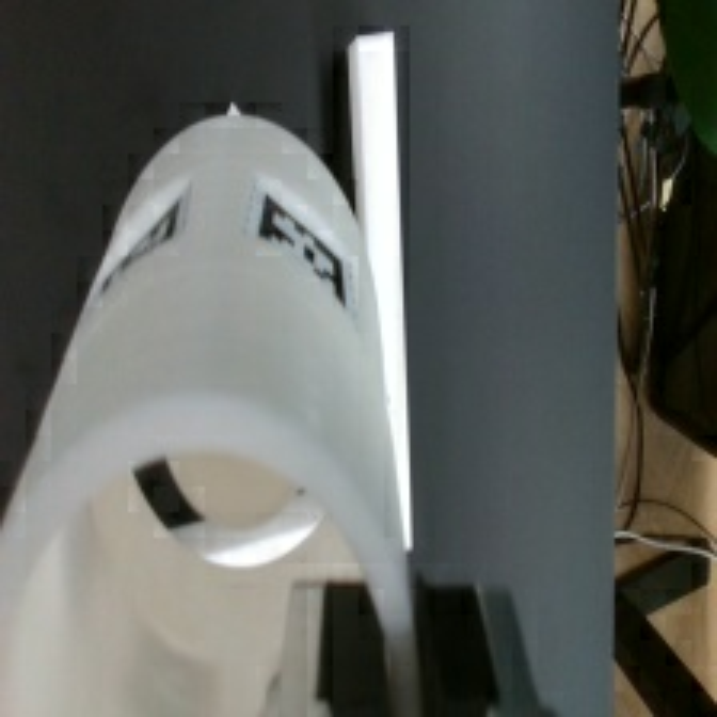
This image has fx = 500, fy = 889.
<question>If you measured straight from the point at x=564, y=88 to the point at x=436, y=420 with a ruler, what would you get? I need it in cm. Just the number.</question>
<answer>14.5</answer>
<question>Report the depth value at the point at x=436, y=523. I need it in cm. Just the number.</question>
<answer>34.1</answer>
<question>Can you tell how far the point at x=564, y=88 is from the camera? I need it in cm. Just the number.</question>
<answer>32.4</answer>
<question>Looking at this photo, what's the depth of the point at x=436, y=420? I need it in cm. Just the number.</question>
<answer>33.3</answer>
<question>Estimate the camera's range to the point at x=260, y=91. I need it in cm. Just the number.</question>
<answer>28.7</answer>
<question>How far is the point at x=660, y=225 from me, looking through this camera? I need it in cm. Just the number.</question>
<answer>117.5</answer>
